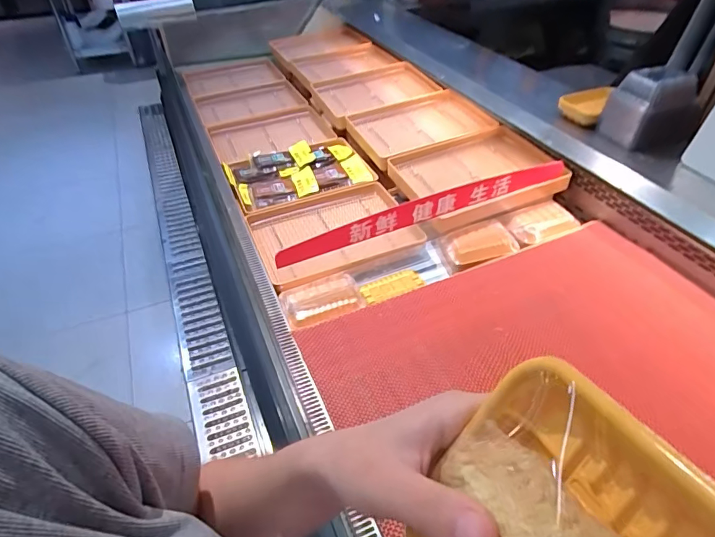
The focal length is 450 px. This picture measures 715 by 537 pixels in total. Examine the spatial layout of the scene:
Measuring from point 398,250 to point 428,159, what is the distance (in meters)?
0.354

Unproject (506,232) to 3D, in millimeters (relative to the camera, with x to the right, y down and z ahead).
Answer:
(363, -87, 1104)

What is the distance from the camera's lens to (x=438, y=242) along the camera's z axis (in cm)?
112.3

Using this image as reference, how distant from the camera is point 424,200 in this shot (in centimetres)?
98.6

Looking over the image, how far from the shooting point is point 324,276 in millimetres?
1029

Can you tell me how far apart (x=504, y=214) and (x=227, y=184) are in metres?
0.780

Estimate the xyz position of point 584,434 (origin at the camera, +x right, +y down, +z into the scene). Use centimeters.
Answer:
(9.2, 6.8, 18.5)

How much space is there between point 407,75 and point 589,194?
32.33 inches

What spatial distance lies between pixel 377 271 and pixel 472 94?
80.3 cm

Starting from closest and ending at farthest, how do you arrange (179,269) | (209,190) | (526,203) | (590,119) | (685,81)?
(685,81), (590,119), (526,203), (209,190), (179,269)

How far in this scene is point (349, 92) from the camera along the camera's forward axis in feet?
5.431

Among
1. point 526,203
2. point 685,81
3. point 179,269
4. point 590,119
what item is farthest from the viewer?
point 179,269

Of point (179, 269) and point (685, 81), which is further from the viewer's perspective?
point (179, 269)

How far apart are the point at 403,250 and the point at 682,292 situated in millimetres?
601

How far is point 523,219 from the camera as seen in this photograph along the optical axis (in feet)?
3.690

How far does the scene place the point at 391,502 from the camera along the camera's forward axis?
0.184 m

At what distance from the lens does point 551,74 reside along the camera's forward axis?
2414 millimetres

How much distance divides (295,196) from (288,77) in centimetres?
90.0

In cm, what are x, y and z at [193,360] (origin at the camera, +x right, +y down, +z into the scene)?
(-59.0, 33.0, 162.5)

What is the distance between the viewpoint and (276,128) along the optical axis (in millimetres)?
1700

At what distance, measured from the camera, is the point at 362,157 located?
1.436 meters

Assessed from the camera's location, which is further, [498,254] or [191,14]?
[191,14]

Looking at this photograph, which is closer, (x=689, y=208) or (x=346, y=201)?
(x=689, y=208)
